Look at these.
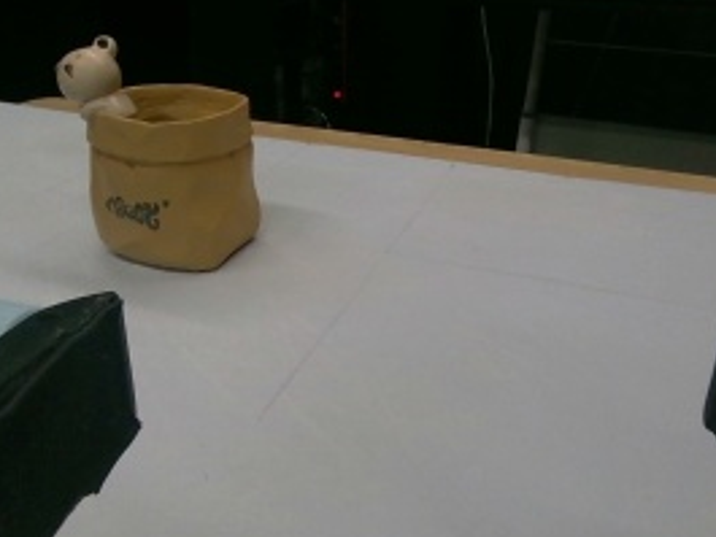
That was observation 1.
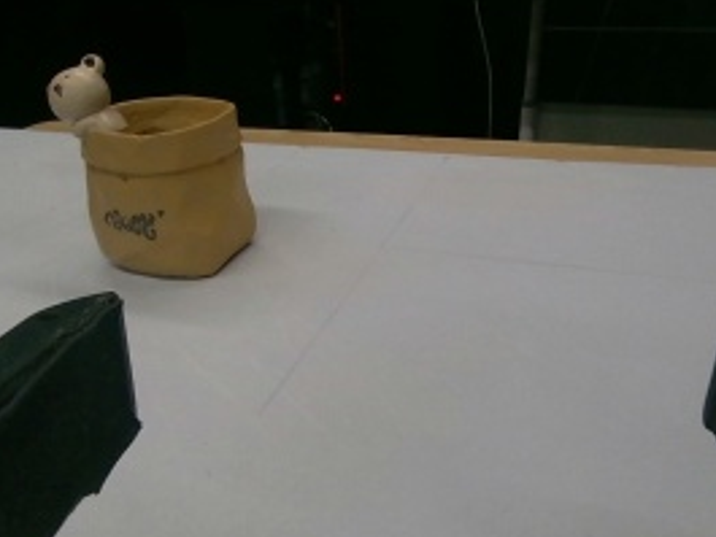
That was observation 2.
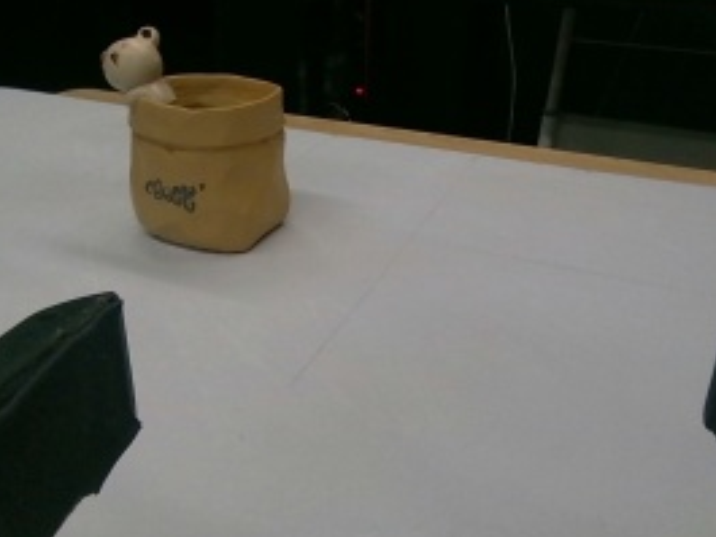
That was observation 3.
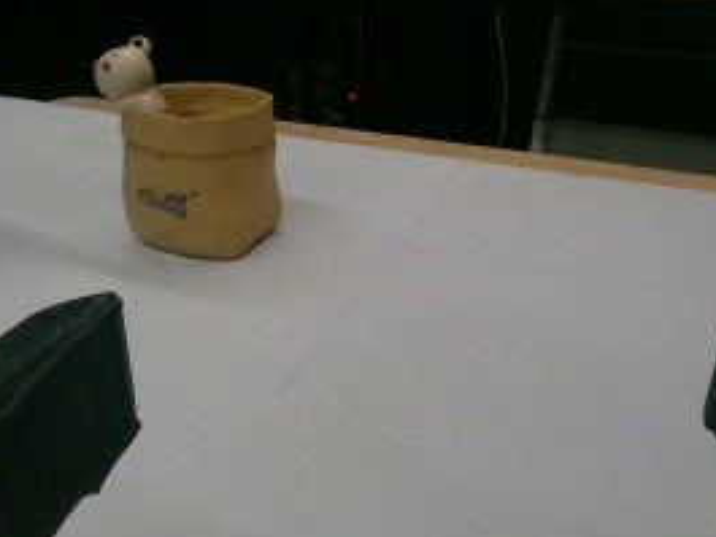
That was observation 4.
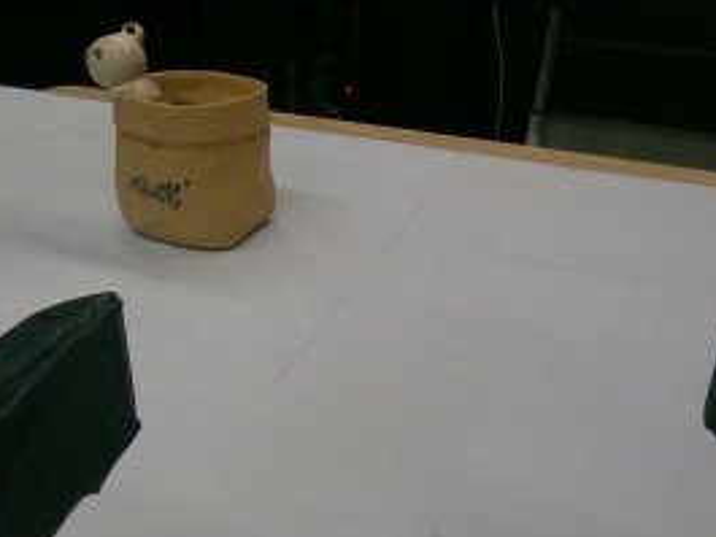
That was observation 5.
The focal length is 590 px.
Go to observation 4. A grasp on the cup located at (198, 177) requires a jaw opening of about 7.8 centimeters.
